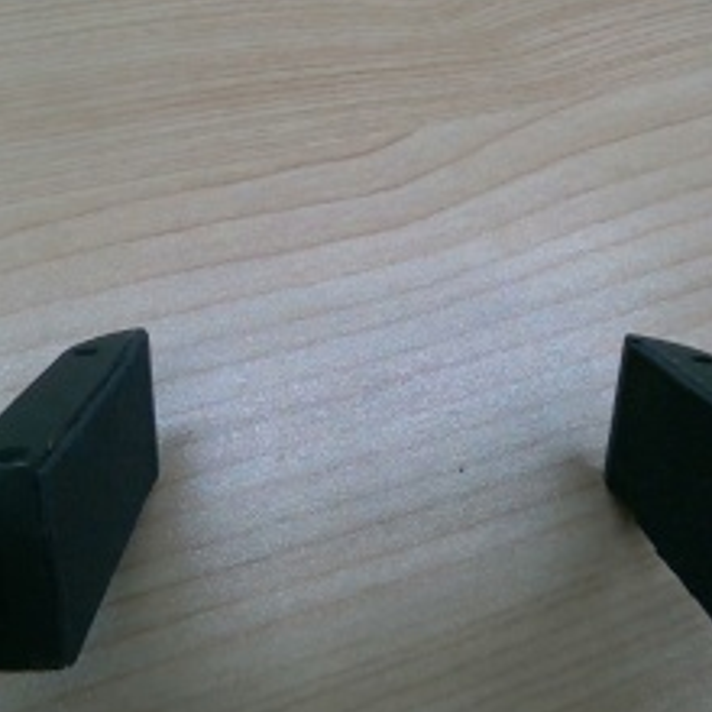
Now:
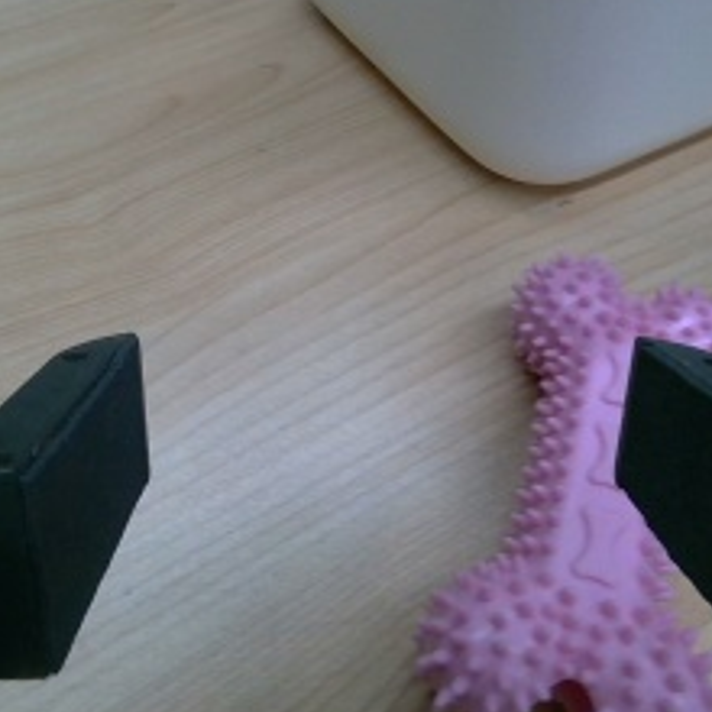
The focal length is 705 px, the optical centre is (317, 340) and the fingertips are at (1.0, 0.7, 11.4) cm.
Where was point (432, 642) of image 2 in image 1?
out of view
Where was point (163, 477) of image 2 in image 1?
[505, 318]
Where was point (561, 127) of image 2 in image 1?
out of view
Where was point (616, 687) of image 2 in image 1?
out of view
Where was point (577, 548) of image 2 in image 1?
out of view
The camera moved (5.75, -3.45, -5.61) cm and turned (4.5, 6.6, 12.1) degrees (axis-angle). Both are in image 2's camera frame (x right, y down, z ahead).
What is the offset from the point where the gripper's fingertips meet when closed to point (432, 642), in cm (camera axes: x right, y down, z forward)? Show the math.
In image 1: out of view, so can't triangulate
Depth ≈ 13.5 cm
Right of the camera = (x − centre x) × depth ÷ focal length = (432 − 317) × 13.5 ÷ 705 = 2.2 cm
Down from the camera = (y − centre y) × depth ÷ focal length = (642 − 340) × 13.5 ÷ 705 = 5.8 cm
From the fingertips = (right, down, depth) − fingertips = (2.2, 5.8, 13.5) − (1.0, 0.7, 11.4) = (1.2, 5.1, 2.1) cm
Would closing now pinch that exact spot? no
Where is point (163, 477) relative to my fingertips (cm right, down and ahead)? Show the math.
In image 1: (505, 318)
Lens distortion: small
Without the rotation = (505, 318) rotated by (-4.5, -6.6, -12.1) degrees = (418, 343)
Disparity in x = 418 − 163 = 255 px
Pixels from centre = 418 − 317 = 101 px
Depth = (focal length × move right − pixels from centre × move ahead) ÷ disparity = (705 × 5.75 − 101 × (-5.61)) ÷ 255 = (4053.75 − (-566.61)) ÷ 255 = 4620.36 ÷ 255 = 18.1 cm
Right of the camera = (x − centre x) × depth ÷ focal length = (163 − 317) × 18.1 ÷ 705 = -4.0 cm
Down from the camera = (y − centre y) × depth ÷ focal length = (477 − 340) × 18.1 ÷ 705 = 3.5 cm
From the fingertips = (right, down, depth) − fingertips = (-4.0, 3.5, 18.1) − (1.0, 0.7, 11.4) = (-5.0, 2.8, 6.7) cm
Would closing now pinch that exact spot? no
